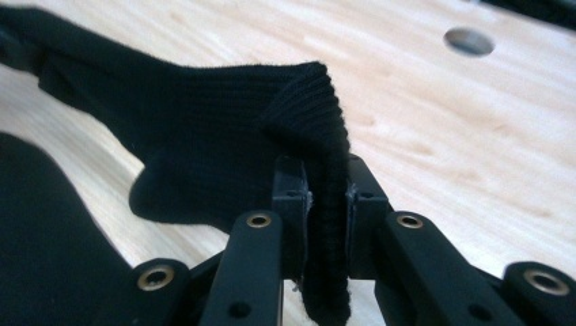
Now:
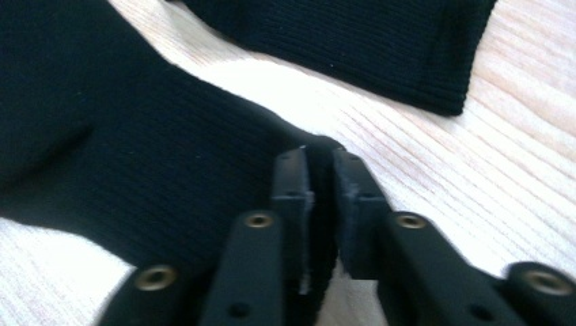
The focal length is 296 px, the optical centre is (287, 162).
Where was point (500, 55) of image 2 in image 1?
hidden
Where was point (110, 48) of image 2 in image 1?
[83, 252]
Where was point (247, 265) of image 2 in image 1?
on the gripper
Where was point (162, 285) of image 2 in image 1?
on the gripper
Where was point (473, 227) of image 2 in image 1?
out of view
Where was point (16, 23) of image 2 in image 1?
[14, 235]
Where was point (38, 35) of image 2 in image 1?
[29, 244]
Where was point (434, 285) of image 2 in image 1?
on the gripper
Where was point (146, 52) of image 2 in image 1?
[110, 256]
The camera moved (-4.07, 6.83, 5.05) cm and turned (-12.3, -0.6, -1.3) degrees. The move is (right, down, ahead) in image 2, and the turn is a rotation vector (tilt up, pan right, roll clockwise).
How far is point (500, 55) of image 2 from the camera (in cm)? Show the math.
In image 1: hidden, so can't triangulate
Estimated depth ≈ 14.3 cm
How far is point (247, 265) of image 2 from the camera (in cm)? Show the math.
In image 1: it moves with the camera, so can't triangulate
Estimated depth ≈ 5.8 cm
